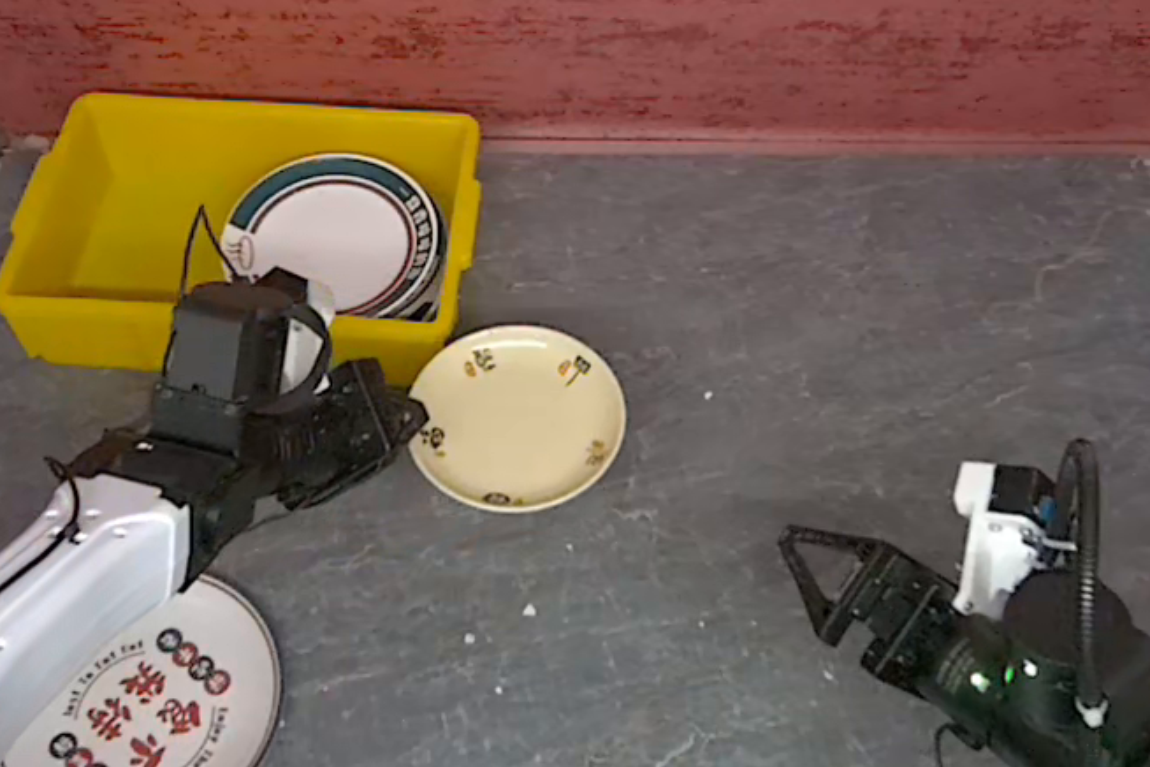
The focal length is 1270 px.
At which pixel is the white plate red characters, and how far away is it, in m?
(171, 741), 0.868 m
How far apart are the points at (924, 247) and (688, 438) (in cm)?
32.1
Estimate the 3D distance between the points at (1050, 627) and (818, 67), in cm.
69.6
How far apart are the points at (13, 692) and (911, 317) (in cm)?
83.8
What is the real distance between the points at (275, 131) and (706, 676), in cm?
61.1
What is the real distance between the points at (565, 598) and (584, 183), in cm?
43.2
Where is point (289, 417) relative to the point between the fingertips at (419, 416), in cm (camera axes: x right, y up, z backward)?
-6.6, 1.4, 13.0
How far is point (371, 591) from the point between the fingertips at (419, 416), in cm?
15.6
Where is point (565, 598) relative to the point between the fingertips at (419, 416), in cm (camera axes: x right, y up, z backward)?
10.4, -14.4, -6.1
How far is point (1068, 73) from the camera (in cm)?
121.7
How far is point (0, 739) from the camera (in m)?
0.489
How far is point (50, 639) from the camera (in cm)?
51.4
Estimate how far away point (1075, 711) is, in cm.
58.7
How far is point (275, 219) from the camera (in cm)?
110.3
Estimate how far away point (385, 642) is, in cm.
92.1
